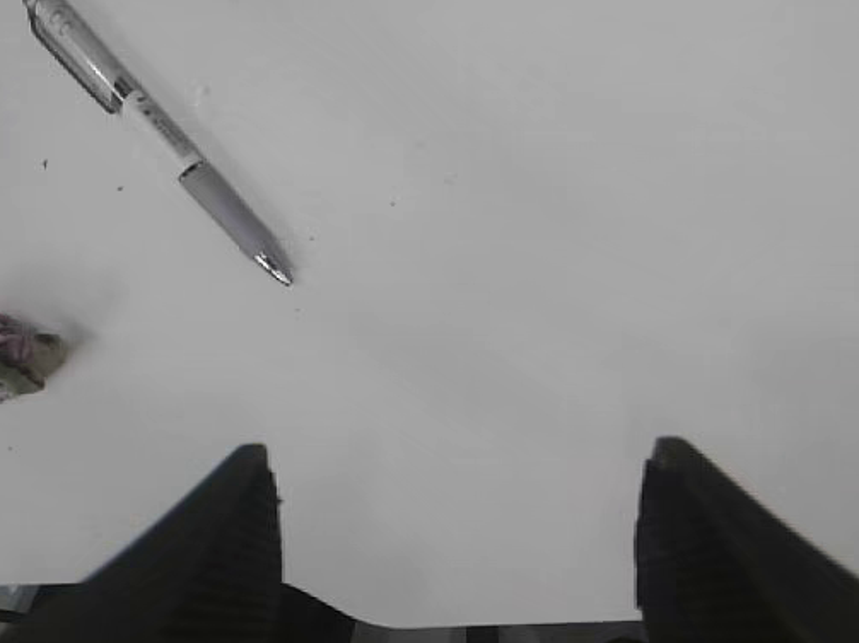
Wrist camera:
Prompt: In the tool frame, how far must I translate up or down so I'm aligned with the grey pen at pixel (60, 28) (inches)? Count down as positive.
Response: -1.3

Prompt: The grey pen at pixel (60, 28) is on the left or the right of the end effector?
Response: left

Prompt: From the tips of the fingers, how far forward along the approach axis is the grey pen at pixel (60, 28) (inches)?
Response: 8.7

